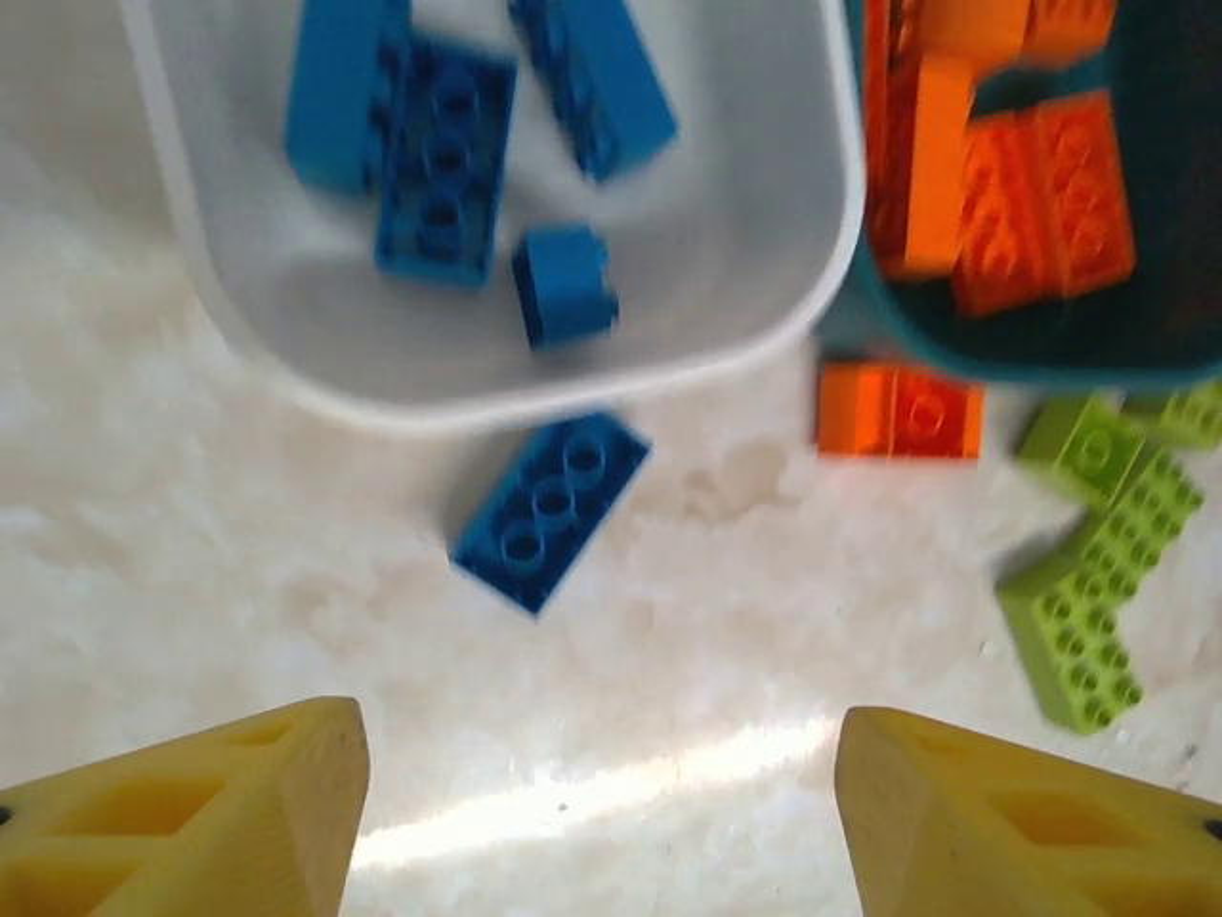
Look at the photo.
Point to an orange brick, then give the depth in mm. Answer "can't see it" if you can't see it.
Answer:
<898, 411>, 257 millimetres
